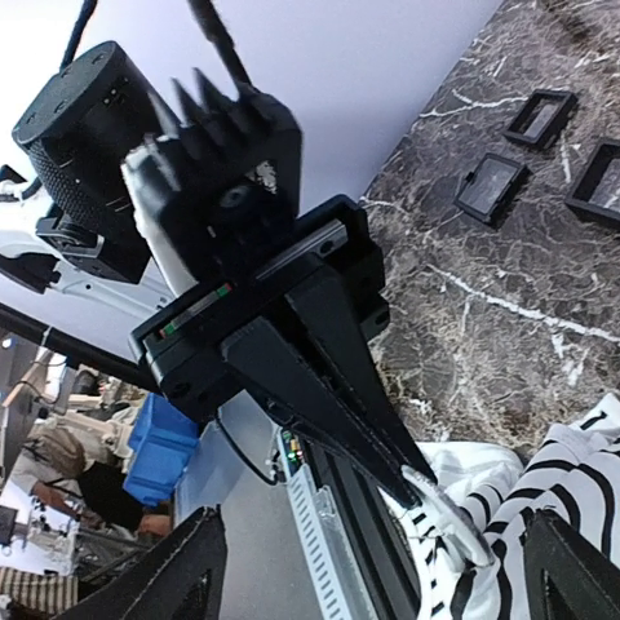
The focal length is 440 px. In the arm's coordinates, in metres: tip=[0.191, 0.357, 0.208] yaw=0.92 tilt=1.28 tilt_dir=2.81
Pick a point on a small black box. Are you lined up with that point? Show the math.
Small black box: pixel (618, 190)
Spot straight below the gripper: (480, 549)
Error right in the image: about 0.082 m
Error up in the image: about 0.247 m
Image right, in the arm's axes = (cos(yaw), sin(yaw)) = (cos(0.92), sin(0.92)) = (0.606, 0.796)
Image up, in the arm's axes = (-sin(yaw), cos(yaw)) = (-0.796, 0.606)
Move = error right * image right + error up * image up = 0.082 * (0.606, 0.796) + 0.247 * (-0.796, 0.606) = (-0.147, 0.215) m
Target = tip + move = (0.191, 0.357) + (-0.147, 0.215) = (0.044, 0.572) m
Distance to move = sqrt((-0.147)^2 + 0.215^2) = 0.260 m
Lined up (within 0.02 m)? 0.260 >= 0.02, so no
